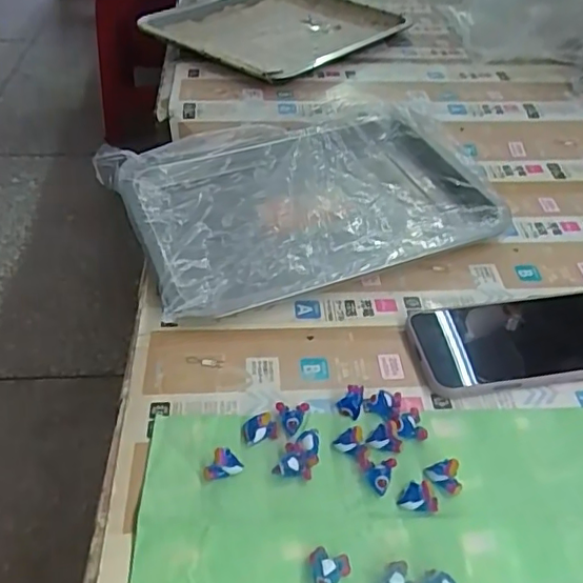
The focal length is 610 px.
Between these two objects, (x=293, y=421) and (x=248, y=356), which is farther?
(x=248, y=356)

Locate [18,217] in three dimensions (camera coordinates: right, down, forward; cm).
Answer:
(-84.1, -22.9, 186.5)

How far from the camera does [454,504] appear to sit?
0.357 meters

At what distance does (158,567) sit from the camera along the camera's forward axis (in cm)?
32.4

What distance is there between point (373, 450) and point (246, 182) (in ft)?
0.982

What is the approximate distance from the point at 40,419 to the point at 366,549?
1.134m

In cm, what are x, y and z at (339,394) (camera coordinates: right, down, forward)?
(3.3, 7.0, 41.2)

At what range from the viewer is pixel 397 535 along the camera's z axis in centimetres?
34.2

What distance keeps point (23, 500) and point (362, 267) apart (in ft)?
3.181

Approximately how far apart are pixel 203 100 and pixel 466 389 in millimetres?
441

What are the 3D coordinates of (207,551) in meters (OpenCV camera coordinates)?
(-0.046, 0.143, 0.331)

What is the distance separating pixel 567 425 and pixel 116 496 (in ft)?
0.964

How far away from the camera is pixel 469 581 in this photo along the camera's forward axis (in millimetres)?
324

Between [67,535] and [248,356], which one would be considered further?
[67,535]

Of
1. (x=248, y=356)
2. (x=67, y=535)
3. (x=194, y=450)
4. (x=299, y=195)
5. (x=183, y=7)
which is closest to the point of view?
(x=194, y=450)

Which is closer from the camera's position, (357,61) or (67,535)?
(357,61)

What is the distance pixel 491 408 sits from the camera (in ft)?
1.343

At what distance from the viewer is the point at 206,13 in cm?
89.9

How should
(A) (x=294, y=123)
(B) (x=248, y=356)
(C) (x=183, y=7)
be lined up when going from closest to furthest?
1. (B) (x=248, y=356)
2. (A) (x=294, y=123)
3. (C) (x=183, y=7)

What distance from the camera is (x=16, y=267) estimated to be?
1.708 metres

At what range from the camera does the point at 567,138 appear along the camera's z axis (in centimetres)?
66.8

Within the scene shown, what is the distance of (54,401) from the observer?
133.2 centimetres

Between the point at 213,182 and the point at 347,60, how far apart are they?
31.0 cm
